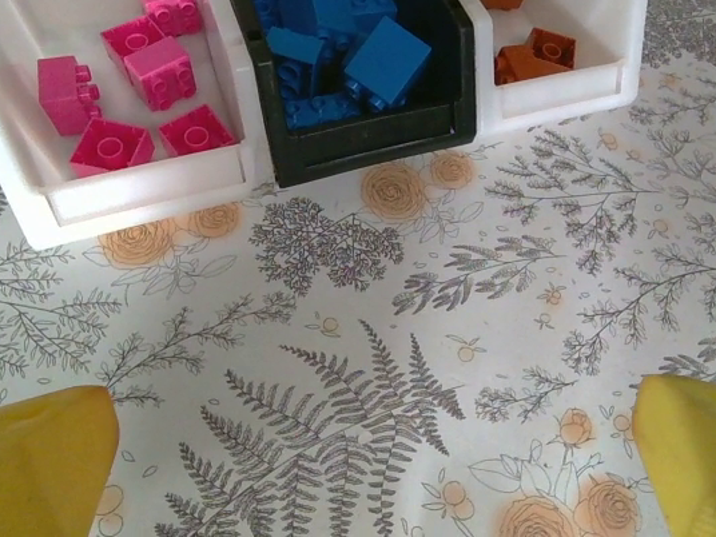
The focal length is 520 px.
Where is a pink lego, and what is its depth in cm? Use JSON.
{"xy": [67, 92], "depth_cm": 27.9}
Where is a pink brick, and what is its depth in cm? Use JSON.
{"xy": [111, 146], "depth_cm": 28.1}
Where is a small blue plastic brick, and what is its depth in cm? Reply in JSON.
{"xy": [384, 68], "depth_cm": 28.6}
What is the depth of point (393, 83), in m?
0.285
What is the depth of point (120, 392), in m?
0.246
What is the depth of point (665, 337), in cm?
29.5
